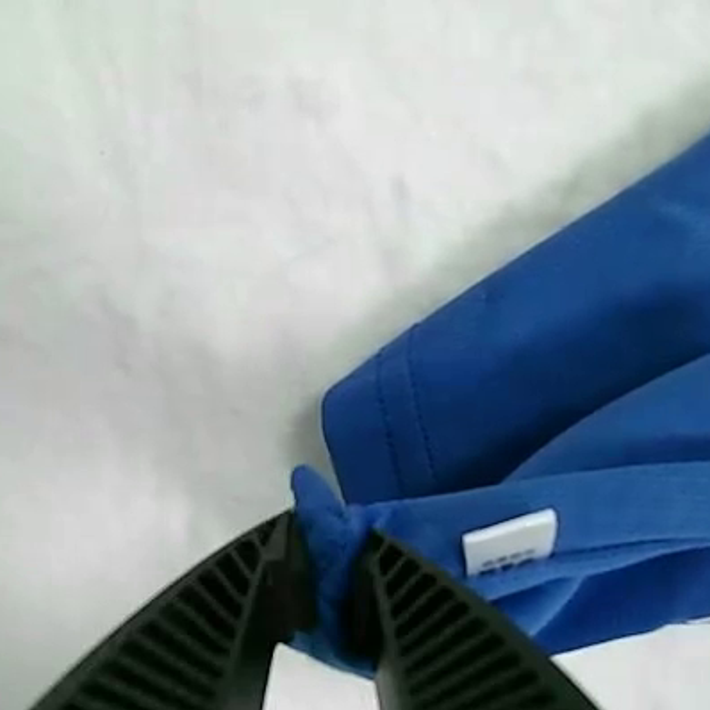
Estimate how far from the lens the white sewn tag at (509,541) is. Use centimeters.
The camera is 14.1 cm from the white sewn tag at (509,541).
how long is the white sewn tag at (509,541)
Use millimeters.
close to 17 mm
